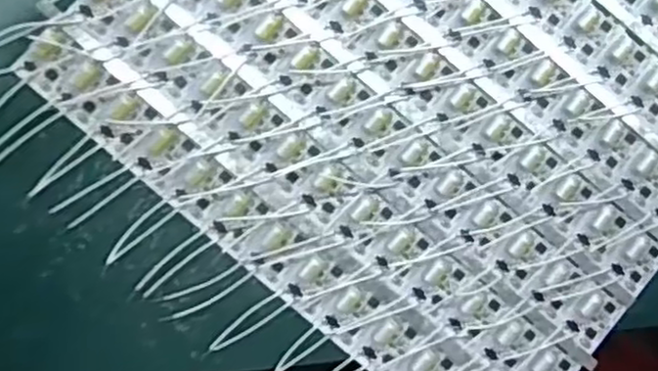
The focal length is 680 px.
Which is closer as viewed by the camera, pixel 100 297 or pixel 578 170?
pixel 578 170

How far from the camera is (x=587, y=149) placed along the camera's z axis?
315 millimetres

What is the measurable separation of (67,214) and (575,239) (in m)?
0.23

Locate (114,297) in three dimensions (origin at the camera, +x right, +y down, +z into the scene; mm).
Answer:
(-92, 49, 346)

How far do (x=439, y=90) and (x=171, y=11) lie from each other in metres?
0.13

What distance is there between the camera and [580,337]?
1.049 feet

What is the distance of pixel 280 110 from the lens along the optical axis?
334 millimetres

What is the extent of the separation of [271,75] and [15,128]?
0.12 metres

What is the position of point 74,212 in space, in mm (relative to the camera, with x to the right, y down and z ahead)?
(-111, 11, 347)

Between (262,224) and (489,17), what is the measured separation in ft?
0.48

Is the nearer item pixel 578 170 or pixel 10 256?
pixel 578 170

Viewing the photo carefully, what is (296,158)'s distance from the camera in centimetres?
33.3

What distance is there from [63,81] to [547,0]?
23.1 cm

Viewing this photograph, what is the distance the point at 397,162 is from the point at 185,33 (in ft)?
0.38

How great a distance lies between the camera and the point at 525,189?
1.047ft

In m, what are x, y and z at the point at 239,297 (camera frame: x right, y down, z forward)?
(-0.038, 0.051, 0.340)

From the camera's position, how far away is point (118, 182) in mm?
343

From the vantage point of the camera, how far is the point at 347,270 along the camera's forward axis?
1.086 ft

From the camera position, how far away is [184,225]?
34.3 cm

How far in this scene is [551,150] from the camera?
1.039ft
